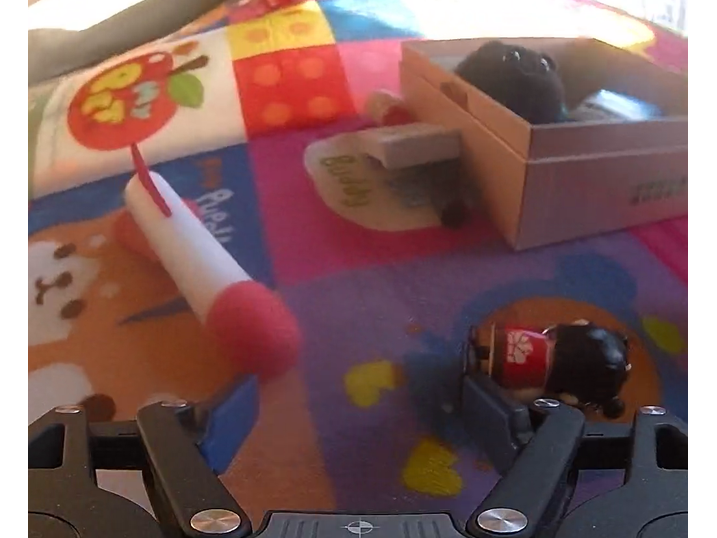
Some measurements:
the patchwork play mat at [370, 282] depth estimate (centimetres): 22.6
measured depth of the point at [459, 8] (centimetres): 46.7
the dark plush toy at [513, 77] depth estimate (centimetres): 24.5
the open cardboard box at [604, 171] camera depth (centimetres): 21.4
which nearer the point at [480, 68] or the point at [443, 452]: point at [443, 452]
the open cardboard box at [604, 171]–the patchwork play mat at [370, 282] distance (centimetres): 12.8
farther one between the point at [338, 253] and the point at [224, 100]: point at [224, 100]
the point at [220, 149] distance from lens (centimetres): 36.1
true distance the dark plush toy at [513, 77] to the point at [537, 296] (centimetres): 12.4
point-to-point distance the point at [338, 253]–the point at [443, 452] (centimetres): 12.1
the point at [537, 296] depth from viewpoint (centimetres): 21.0
